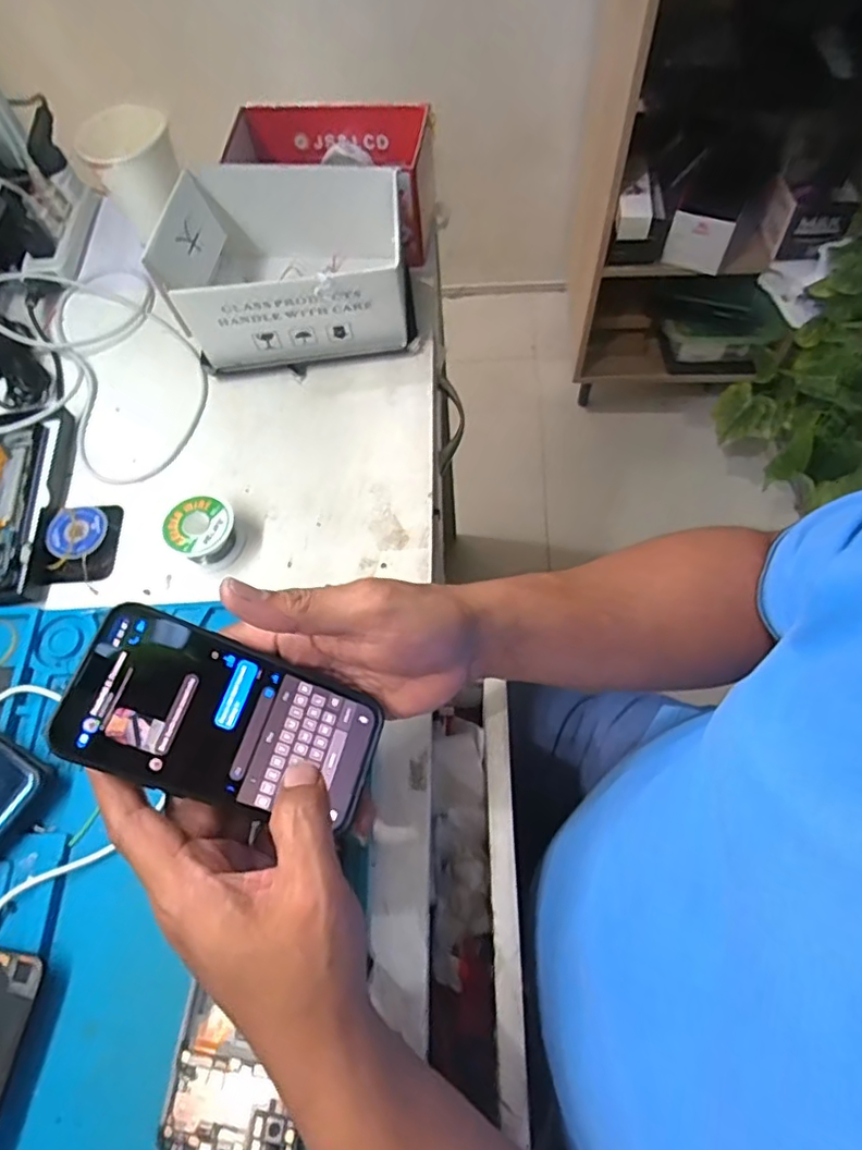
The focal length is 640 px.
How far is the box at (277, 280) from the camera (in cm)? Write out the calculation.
Endpoints: (143, 263), (405, 263)
True span ≈ 22.0 cm
Span in pixels = 405 - 143 = 262 px
Distance = focal length × true span / span in pixels = 640 × 22.0 / 262 = 53.7 cm
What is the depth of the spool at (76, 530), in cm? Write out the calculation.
Endpoints: (45, 532), (107, 532)
True span ≈ 4.7 cm
Span in pixels = 107 - 45 = 62 px
Distance = focal length × true span / span in pixels = 640 × 4.7 / 62 = 48.5 cm
